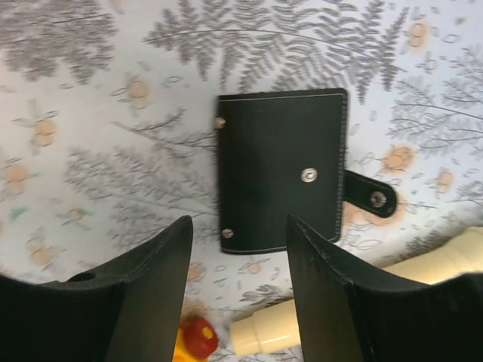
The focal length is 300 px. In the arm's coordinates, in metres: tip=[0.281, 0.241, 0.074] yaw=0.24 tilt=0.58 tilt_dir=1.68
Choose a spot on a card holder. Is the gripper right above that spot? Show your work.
Card holder: pixel (281, 150)
Spot straight below the gripper: (234, 196)
Gap right in the image ~ 0.029 m
Gap up in the image ~ 0.030 m
Image right, in the arm's axes = (cos(yaw), sin(yaw)) = (cos(0.24), sin(0.24)) = (0.971, 0.238)
Image up, in the arm's axes = (-sin(yaw), cos(yaw)) = (-0.238, 0.971)
Move = gap right * image right + gap up * image up = 0.029 * (0.971, 0.238) + 0.030 * (-0.238, 0.971) = (0.021, 0.036) m
New position = tip + move = (0.281, 0.241) + (0.021, 0.036) = (0.302, 0.277) m
Length of the move = sqrt(0.021**2 + 0.036**2) = 0.042 m
Lined up (within 0.02 m)? 0.042 >= 0.02, so no
